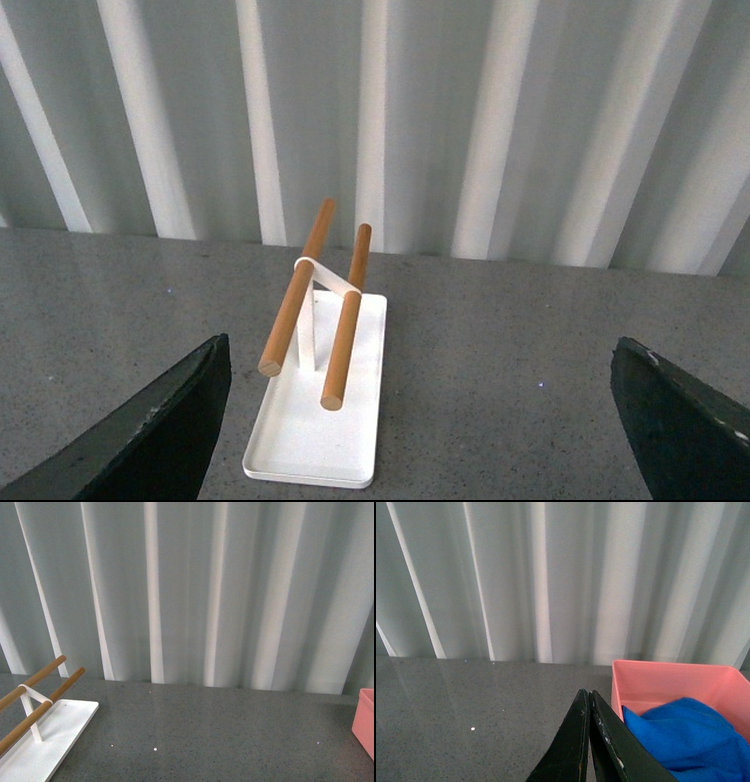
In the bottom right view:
The towel at (685,732) vs the surface at (499,571), which is nearer the lens? the towel at (685,732)
From this vantage point, how far off is the surface at (463,589)? 61.7 cm
distance the surface at (499,571) and the towel at (685,732) 50.2 cm
